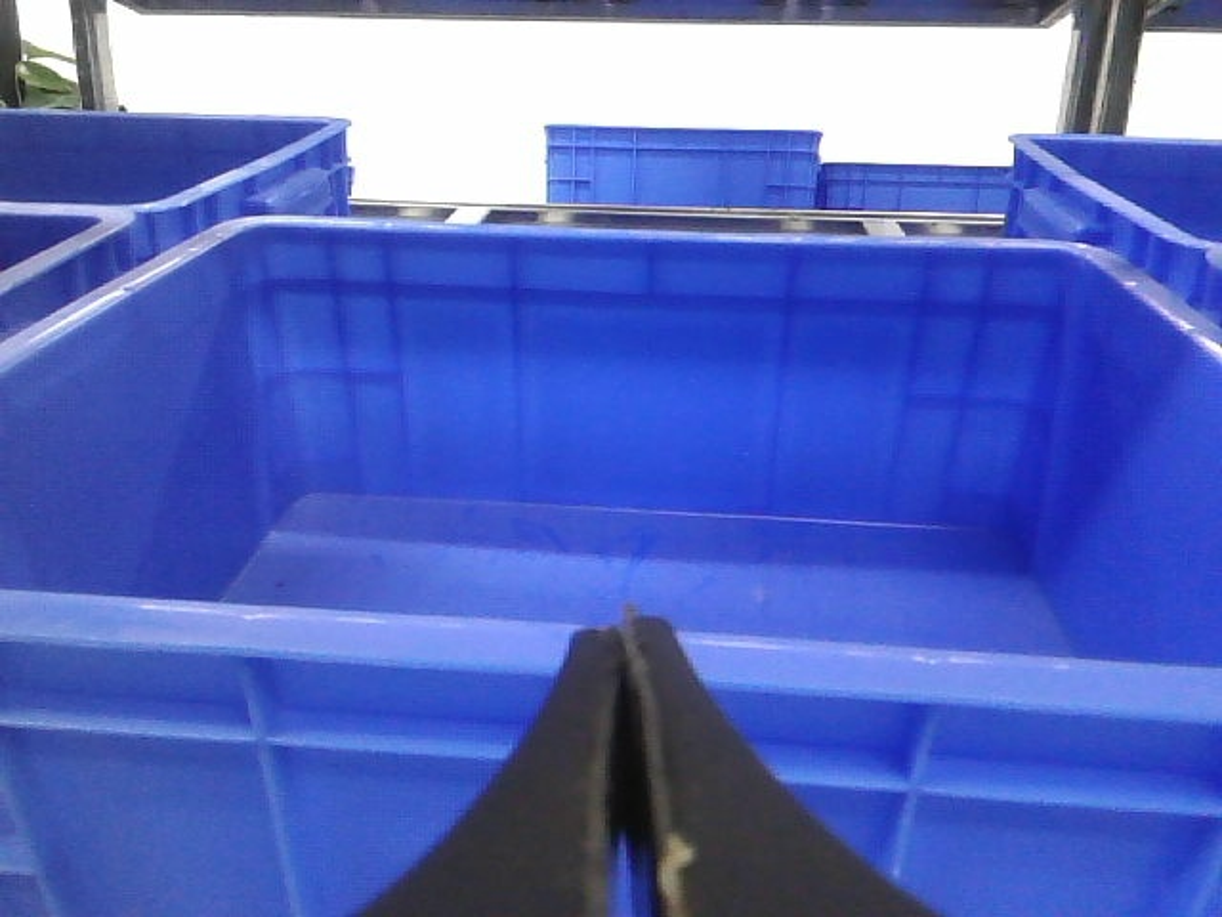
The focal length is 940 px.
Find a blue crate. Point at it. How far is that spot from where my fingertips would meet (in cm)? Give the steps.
Where the fingertips would meet: at (629, 695), depth ~ 11.7 cm
Blue crate: at (659, 167), depth ~ 148.4 cm
Forward = object depth - fingertip depth = 148.4 - 11.7 = 136.7 cm
Right of the fingertips ~ 8.2 cm
Down from the fingertips ~ -45.6 cm
Distance = sqrt(forward**2 + right**2 + down**2) = sqrt(136.7**2 + 8.2**2 + (-45.6)**2) = 144.3 cm
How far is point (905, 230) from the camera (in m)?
1.100
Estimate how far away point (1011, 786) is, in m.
0.190
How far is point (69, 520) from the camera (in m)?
0.341
